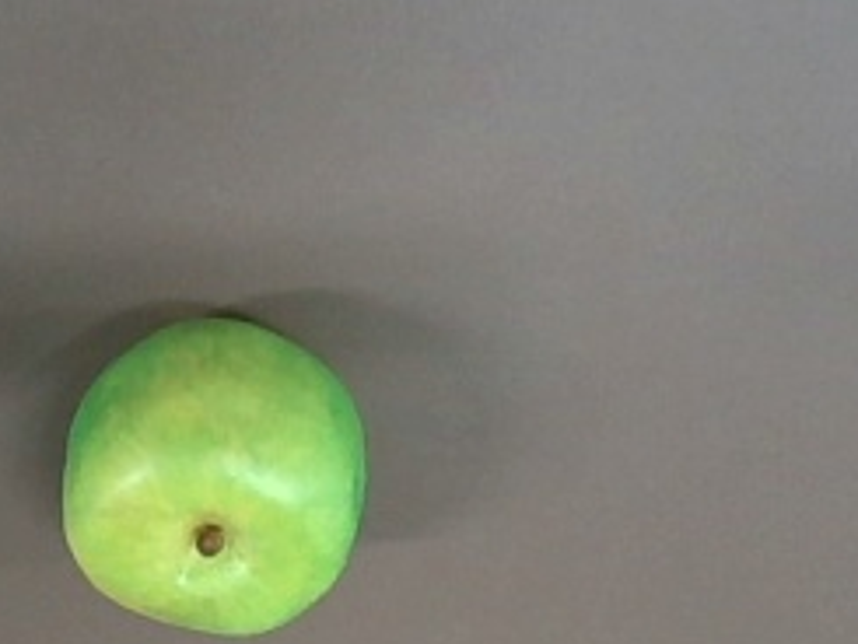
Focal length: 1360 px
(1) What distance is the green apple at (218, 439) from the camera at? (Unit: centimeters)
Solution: About 32.4 cm.
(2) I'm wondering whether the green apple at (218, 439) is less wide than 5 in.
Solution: Yes.
